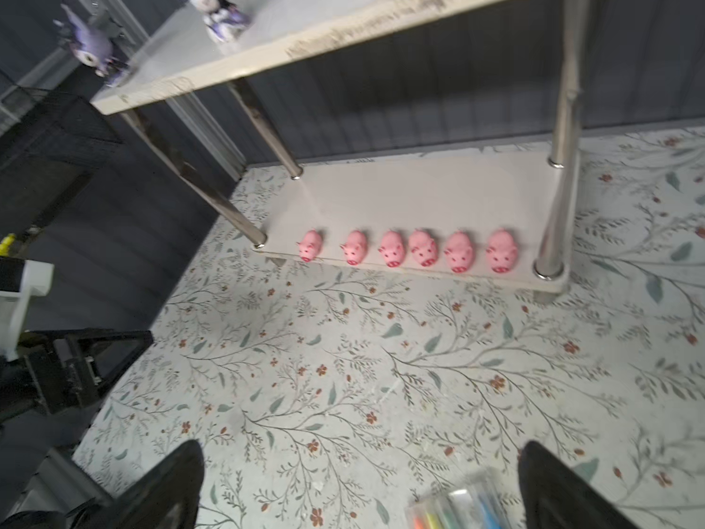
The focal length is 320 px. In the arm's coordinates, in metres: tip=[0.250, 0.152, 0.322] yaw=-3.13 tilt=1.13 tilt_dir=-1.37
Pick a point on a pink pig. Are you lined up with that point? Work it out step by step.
Pink pig: pixel (502, 252)
Spot straight below the gripper: (471, 501)
Gap right in the image ≈ 0.087 m
Gap up in the image ≈ 0.214 m
Image right, in the arm's axes = (cos(yaw), sin(yaw)) = (cos(-3.13), sin(-3.13)) = (-1.000, -0.012)
Image up, in the arm's axes = (-sin(yaw), cos(yaw)) = (0.012, -1.000)
Move = gap right · image right + gap up · image up = 0.087 · (-1.000, -0.012) + 0.214 · (0.012, -1.000) = (-0.084, -0.215) m
Target = tip + move = (0.250, 0.152) + (-0.084, -0.215) = (0.166, -0.063) m
Length of the move = √((-0.084)² + (-0.215)²) = 0.231 m
Lined up (within 0.02 m)? 0.231 ≥ 0.02, so no
